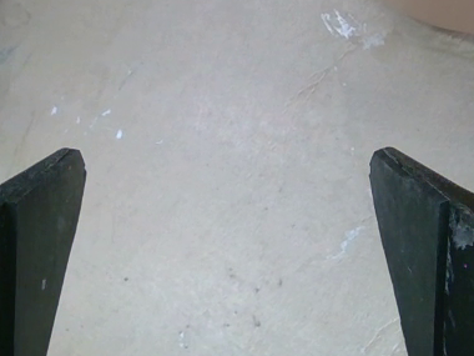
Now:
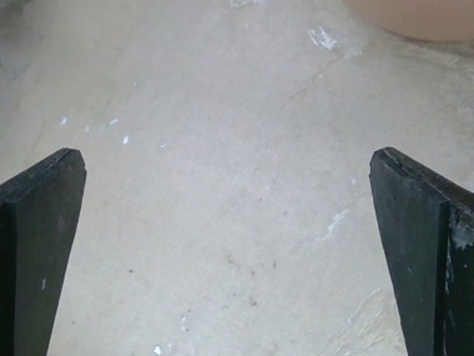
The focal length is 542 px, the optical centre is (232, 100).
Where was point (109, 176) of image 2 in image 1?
[102, 174]
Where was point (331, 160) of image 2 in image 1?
[345, 168]
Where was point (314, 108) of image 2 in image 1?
[328, 106]
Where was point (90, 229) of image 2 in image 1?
[83, 230]
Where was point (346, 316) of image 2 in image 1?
[359, 345]
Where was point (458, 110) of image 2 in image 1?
out of view
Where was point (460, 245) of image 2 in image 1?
on the gripper
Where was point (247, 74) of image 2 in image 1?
[252, 64]
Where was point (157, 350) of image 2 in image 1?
out of view
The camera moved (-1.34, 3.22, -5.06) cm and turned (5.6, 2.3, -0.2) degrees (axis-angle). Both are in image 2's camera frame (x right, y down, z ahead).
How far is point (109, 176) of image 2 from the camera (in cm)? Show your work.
Match in image 1: (102, 174)
Lens distortion: small
With the camera's turn undone = (102, 174) rotated by (-5.6, -2.3, 0.2) degrees = (76, 229)
Disparity in y = 229 - 176 = 53 px
Pixels from centre = 229 - 100 = 129 px
Depth = (focal length * move down - pixels from centre * move ahead) / disparity = (542 * 3.22 - 129 * (-5.06)) / 53 = (1745.24 - (-652.74)) / 53 = 2397.98 / 53 = 45.2 cm
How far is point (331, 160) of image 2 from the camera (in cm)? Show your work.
Match in image 1: (345, 168)
Lens distortion: small
With the camera's turn undone = (345, 168) rotated by (-5.6, -2.3, 0.2) degrees = (324, 222)
Disparity in y = 222 - 160 = 62 px
Pixels from centre = 222 - 100 = 122 px
Depth = (focal length * move down - pixels from centre * move ahead) / disparity = (542 * 3.22 - 122 * (-5.06)) / 62 = (1745.24 - (-617.32)) / 62 = 2362.56 / 62 = 38.1 cm
